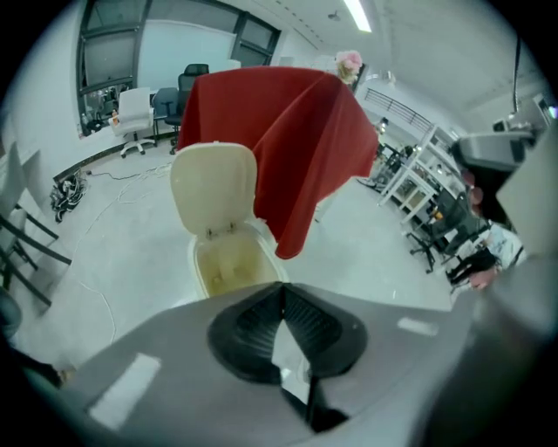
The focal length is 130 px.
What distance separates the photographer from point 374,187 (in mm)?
2360

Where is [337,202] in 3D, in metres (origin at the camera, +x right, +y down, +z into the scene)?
(0.698, -0.171, 1.503)

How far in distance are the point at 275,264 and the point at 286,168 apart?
0.849 ft

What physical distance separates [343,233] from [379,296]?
2.024ft

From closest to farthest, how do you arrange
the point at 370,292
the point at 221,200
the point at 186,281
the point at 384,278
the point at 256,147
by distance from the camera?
the point at 256,147 < the point at 221,200 < the point at 186,281 < the point at 370,292 < the point at 384,278

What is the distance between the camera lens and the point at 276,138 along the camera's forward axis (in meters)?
0.210

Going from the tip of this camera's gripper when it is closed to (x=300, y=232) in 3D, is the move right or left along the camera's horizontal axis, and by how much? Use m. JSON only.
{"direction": "right", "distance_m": 0.036}

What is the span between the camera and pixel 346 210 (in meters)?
1.448

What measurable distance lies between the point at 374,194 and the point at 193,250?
2857 millimetres

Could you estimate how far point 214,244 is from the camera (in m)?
0.353

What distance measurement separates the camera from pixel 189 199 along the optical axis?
241 mm

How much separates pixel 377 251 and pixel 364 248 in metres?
0.202

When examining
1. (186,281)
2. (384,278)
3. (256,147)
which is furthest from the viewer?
(384,278)

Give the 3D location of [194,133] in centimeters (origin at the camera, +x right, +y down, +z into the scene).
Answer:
(-38.6, -38.2, 47.5)

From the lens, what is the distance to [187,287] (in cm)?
53.1

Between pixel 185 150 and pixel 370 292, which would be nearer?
pixel 185 150

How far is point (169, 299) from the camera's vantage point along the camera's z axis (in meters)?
0.461

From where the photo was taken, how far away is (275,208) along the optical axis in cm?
30.3

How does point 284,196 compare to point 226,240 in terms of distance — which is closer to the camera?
point 284,196

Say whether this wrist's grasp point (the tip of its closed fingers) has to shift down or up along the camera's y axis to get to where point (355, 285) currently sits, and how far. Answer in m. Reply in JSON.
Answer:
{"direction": "down", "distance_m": 0.436}

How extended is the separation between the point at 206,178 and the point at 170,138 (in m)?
2.413

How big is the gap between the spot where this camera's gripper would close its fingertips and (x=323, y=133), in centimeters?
19.8

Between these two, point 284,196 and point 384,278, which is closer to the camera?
point 284,196

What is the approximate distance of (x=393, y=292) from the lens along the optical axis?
0.820m

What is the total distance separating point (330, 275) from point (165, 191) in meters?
1.418

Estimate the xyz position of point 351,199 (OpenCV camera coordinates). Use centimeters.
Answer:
(100.8, -24.7, 170.2)

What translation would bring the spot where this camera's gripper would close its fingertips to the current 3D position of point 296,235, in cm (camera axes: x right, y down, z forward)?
(2.7, -1.4, 17.0)
